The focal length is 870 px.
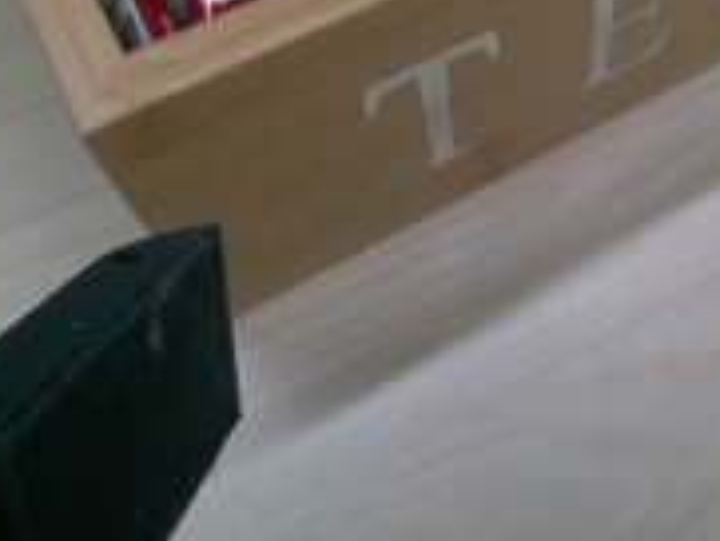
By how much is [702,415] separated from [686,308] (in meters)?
0.026

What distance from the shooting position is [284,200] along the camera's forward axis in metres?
0.189

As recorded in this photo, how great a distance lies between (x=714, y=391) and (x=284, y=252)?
102 millimetres

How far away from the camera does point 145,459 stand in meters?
0.085

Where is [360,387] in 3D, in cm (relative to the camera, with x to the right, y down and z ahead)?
(0.1, 2.6, 20.1)

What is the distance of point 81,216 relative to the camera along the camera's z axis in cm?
23.8

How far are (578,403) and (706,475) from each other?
0.103 ft

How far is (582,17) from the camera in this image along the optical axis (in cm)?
18.5

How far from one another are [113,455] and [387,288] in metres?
0.135

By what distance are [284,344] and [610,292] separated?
7.8 centimetres

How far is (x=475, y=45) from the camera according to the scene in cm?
17.7

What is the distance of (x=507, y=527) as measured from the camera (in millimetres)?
180

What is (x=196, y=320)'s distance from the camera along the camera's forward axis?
9.3 cm

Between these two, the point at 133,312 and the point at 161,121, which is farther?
the point at 161,121

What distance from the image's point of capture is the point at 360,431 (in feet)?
0.644

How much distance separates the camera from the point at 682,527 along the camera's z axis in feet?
0.567

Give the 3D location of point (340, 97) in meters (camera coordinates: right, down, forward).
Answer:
(-0.003, -0.034, 0.172)

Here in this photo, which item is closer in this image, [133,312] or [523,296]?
[133,312]

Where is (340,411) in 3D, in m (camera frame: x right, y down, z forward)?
(-0.003, 0.031, 0.199)

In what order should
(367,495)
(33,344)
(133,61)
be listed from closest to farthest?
(33,344)
(133,61)
(367,495)

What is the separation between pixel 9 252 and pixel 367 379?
0.099 metres

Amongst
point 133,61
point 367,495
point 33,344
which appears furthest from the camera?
point 367,495
